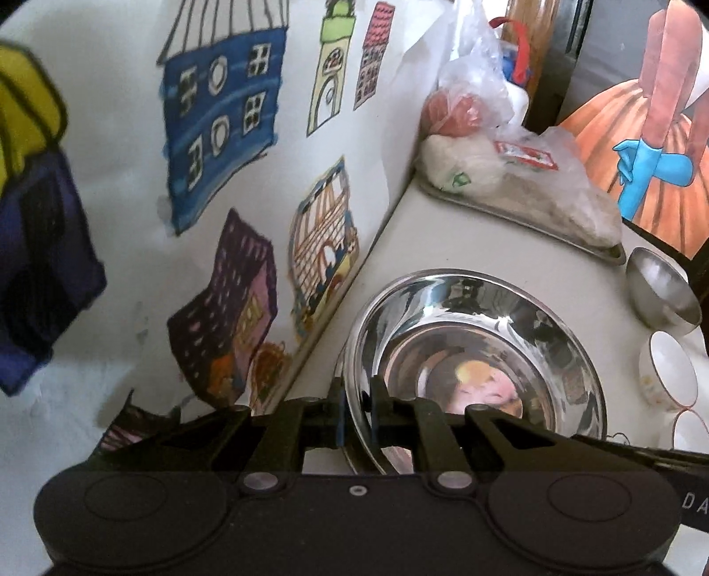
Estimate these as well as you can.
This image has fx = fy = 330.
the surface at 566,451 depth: 0.061 meters
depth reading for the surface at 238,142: 0.078 meters
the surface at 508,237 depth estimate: 0.333 meters
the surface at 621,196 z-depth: 0.600 meters
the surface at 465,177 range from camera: 0.316 meters
